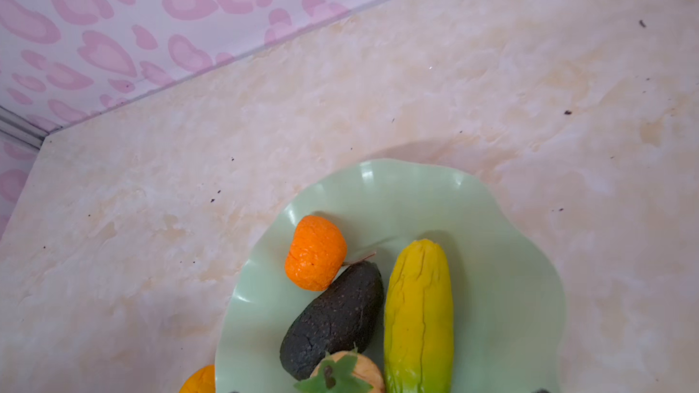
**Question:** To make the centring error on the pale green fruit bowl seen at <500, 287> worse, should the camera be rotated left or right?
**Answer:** Left

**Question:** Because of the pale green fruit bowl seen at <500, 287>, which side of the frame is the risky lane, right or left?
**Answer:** Right

